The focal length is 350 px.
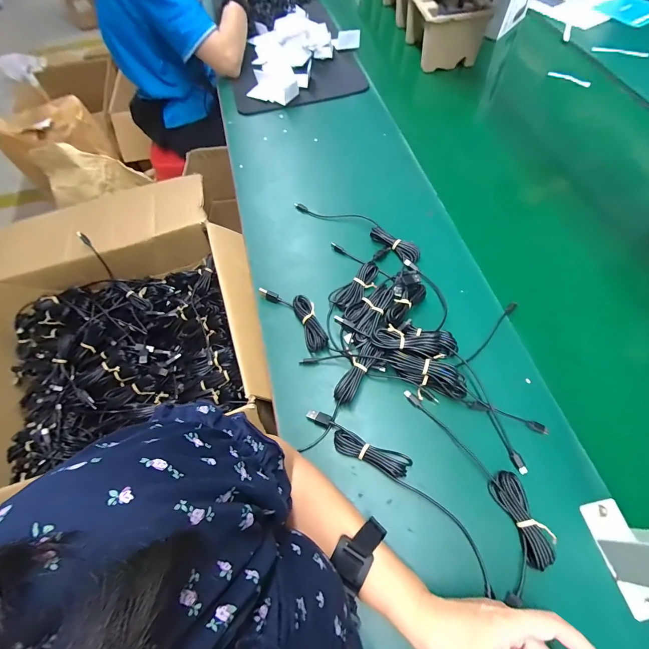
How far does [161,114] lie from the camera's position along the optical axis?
39.45 inches

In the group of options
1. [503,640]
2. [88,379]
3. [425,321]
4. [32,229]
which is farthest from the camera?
[32,229]

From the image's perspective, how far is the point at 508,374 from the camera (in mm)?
457

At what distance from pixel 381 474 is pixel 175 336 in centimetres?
47.4

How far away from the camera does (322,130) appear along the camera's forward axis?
0.723m

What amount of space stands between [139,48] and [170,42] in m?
0.087

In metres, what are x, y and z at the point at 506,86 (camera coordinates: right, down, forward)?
(0.522, -0.685, 1.004)

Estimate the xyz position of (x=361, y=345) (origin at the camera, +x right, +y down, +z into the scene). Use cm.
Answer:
(5.0, 2.8, 46.8)

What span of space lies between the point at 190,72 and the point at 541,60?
35.72 inches

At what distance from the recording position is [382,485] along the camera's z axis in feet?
1.322

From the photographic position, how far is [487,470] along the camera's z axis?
1.322ft

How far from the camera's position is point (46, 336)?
656 millimetres

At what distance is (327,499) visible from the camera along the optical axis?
1.184ft

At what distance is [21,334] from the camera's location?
0.665m

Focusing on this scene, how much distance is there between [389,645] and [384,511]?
11.9 cm

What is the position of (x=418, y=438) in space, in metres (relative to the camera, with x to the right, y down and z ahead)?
(0.116, 0.141, 0.429)

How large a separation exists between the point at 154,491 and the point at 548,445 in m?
0.431

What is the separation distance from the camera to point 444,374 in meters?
0.428

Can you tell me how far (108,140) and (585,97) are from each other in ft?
5.128

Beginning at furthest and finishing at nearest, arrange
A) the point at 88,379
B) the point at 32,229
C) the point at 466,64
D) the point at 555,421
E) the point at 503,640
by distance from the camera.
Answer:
the point at 466,64 > the point at 32,229 > the point at 88,379 > the point at 555,421 > the point at 503,640

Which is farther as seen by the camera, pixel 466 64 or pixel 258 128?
pixel 466 64

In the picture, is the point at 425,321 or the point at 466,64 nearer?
the point at 425,321

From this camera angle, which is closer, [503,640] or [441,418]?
[503,640]
